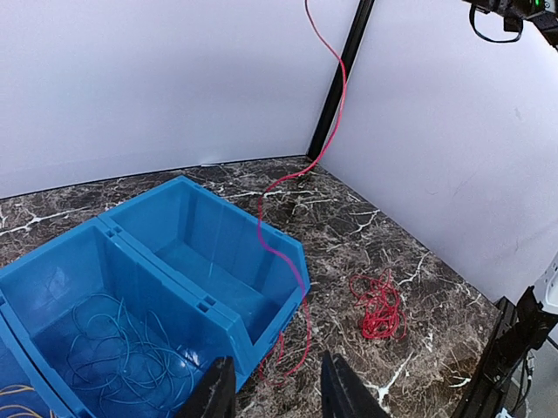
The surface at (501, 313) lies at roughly 51.7 cm from the camera.
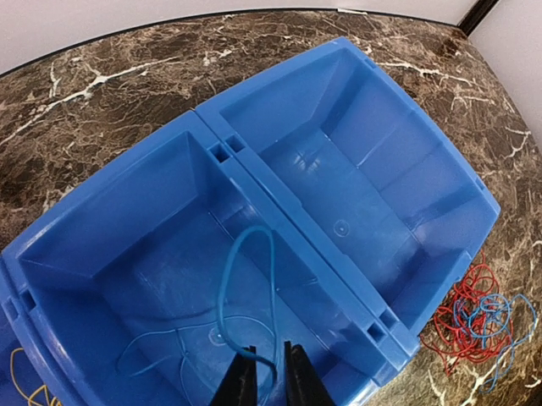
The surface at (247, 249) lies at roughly 24.0 cm from the camera.
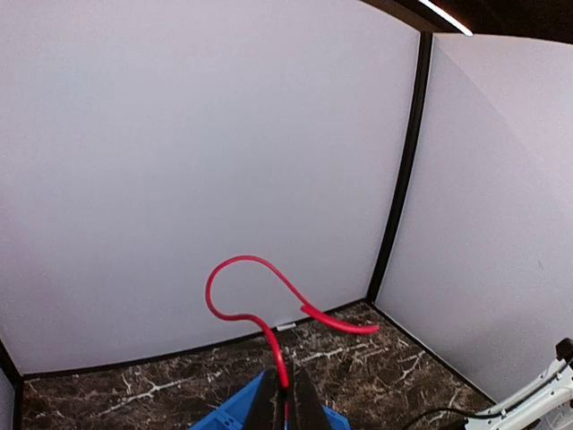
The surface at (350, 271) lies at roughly 100.3 cm from the camera.
